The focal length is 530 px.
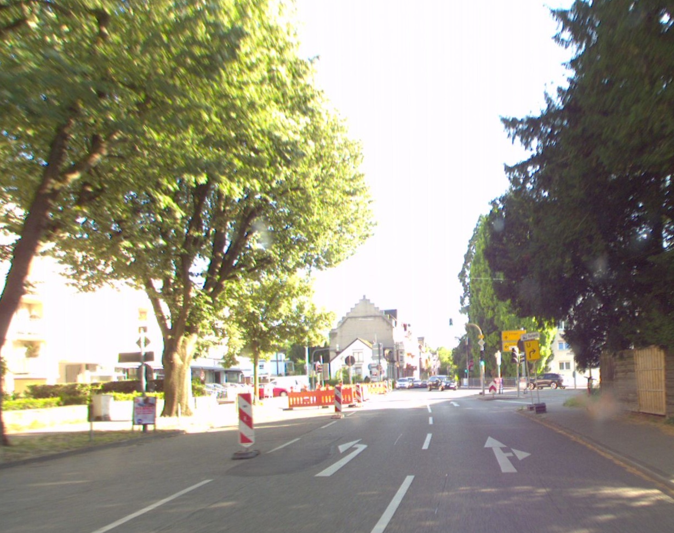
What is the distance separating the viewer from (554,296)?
14.4 meters

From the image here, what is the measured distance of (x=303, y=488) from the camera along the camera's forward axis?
6914mm

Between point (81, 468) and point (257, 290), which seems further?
point (257, 290)

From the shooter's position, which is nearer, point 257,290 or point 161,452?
point 161,452

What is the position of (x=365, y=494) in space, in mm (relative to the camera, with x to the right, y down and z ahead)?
(326, 2774, 6392)

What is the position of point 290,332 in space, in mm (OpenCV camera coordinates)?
(-2777, 4236, 36071)

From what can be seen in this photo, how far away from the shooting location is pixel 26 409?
65.2 ft

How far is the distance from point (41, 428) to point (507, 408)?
15.8 m

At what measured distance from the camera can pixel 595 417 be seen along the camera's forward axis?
12864 mm

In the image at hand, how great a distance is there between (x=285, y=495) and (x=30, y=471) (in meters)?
6.09

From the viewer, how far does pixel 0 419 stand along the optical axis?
14235 mm

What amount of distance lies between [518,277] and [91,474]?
1458 cm

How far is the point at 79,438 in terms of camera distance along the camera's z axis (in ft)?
50.8

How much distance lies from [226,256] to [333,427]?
10.4 meters

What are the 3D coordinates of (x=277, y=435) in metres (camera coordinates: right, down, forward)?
(-1.49, 4.28, 13.93)

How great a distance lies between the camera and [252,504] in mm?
6241

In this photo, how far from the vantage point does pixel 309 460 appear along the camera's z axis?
914 centimetres

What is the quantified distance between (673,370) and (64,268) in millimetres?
26508

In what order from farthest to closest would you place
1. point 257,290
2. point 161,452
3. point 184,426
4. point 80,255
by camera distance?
point 257,290 > point 80,255 > point 184,426 > point 161,452

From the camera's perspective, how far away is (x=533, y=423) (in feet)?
44.7

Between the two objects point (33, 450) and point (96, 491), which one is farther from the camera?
point (33, 450)

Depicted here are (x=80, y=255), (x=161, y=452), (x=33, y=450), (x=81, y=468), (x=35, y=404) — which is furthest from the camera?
(x=80, y=255)

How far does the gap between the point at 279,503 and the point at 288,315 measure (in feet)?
87.4
